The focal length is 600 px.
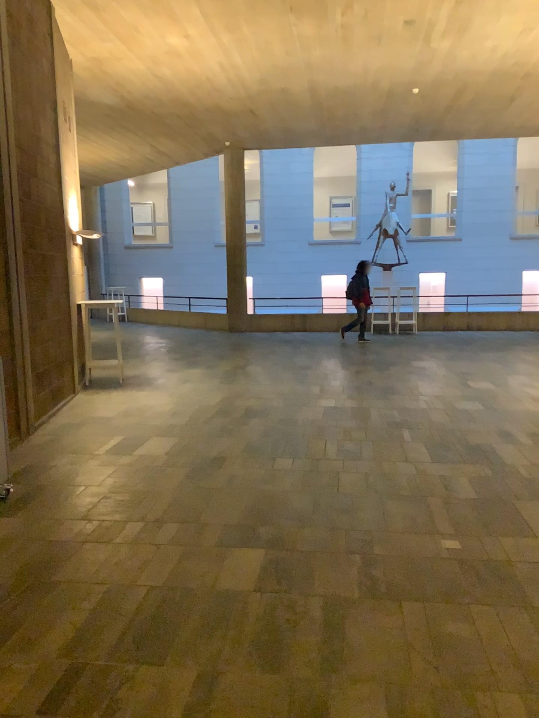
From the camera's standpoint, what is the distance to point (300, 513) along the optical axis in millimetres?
3830

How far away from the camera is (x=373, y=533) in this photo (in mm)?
3518

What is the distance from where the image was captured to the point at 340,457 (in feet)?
16.2

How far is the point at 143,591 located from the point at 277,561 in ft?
2.39

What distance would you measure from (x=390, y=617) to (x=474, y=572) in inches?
25.5

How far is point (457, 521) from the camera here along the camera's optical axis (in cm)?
365

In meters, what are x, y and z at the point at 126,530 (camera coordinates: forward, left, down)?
(3.59, 0.85, 1.08)

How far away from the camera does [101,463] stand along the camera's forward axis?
482cm

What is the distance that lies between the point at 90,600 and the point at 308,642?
1072 mm

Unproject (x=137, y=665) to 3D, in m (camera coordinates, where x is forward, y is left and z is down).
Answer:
(2.35, 0.52, 1.24)

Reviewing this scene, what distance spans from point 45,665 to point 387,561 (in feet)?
5.66

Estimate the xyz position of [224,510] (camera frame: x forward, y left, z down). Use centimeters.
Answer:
(388, 29, 104)

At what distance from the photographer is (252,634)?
8.34 feet

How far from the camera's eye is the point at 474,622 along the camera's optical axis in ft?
8.55

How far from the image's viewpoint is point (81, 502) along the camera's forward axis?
4.02 metres

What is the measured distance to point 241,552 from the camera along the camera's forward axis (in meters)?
3.30
